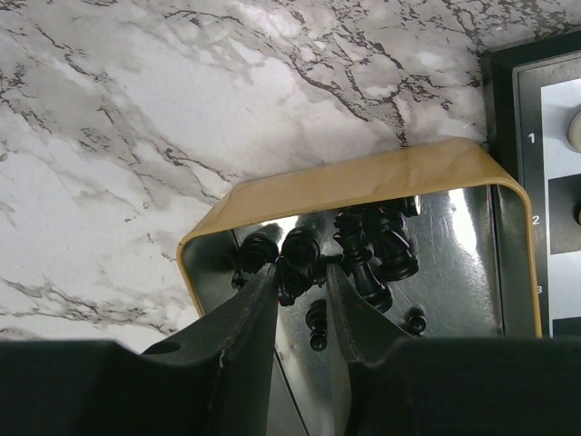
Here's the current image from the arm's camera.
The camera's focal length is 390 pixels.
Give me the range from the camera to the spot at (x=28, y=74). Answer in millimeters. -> approximately 178 millimeters
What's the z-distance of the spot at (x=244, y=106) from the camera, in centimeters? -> approximately 16.4 centimeters
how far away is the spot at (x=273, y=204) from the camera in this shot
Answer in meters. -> approximately 0.134 meters
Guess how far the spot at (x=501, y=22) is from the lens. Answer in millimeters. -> approximately 132 millimeters
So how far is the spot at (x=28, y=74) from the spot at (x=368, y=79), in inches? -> approximately 5.7 inches
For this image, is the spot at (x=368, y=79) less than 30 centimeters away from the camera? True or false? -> true
